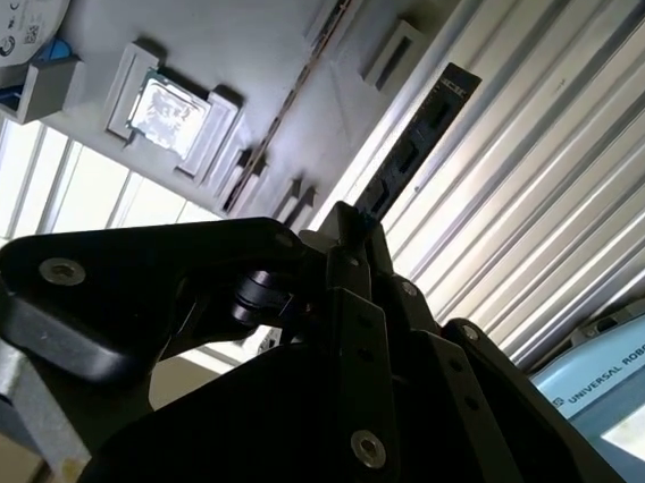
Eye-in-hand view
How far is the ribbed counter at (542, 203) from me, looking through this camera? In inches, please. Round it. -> Roughly 12 inches from the viewpoint.
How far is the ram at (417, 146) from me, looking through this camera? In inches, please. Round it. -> Estimated at 5 inches.
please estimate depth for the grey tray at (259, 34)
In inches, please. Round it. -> About 10 inches.
